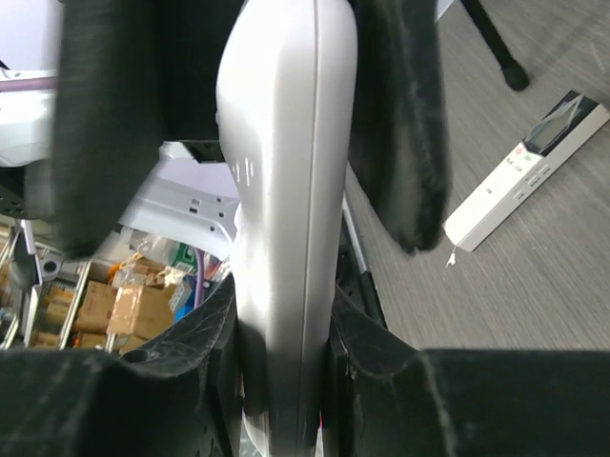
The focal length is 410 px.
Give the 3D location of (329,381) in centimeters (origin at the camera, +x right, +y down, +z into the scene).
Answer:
(0.5, 3.3, 8.9)

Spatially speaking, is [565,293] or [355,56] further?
[565,293]

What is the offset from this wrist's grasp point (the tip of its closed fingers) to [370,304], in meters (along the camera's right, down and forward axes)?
(0.081, 0.068, 0.320)

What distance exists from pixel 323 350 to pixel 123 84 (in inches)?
2.55

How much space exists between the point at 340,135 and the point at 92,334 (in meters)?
4.353

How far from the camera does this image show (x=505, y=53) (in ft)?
1.256

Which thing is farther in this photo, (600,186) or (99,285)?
(99,285)

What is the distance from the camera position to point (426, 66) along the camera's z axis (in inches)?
2.65

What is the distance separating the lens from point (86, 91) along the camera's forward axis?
0.198ft

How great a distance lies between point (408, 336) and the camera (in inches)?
16.23

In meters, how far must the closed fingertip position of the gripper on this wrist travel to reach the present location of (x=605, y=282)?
0.253

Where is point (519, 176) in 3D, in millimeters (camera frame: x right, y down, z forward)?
(175, -42, 341)

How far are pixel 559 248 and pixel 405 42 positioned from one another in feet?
1.020

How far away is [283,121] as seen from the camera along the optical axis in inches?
2.57

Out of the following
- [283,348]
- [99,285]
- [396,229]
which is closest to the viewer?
[396,229]

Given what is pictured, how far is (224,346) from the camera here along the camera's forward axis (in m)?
0.080

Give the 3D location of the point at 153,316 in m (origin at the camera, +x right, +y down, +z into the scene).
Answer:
(-1.224, 0.713, 3.285)

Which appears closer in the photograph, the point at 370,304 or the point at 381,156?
the point at 381,156

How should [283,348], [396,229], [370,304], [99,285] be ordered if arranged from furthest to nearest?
[99,285] > [370,304] > [283,348] > [396,229]

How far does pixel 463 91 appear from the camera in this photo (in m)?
0.466

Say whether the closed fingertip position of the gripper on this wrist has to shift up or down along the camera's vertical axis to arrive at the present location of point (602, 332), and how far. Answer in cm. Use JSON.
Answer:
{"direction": "down", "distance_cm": 5.2}

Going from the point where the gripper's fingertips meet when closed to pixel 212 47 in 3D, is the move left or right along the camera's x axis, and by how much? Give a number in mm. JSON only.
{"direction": "left", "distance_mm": 19}

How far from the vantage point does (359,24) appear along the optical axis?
3.11 inches

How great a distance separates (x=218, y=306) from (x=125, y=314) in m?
3.516

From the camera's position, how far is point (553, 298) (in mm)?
309

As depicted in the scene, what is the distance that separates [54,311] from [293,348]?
4501 mm

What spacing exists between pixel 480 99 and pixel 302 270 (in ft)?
1.416
